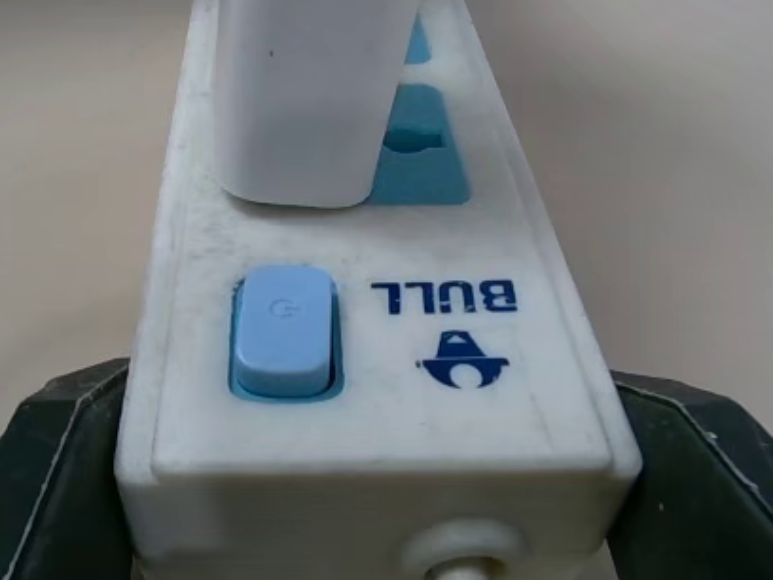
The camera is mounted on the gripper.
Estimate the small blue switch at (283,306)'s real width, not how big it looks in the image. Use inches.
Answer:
About 0.4 inches
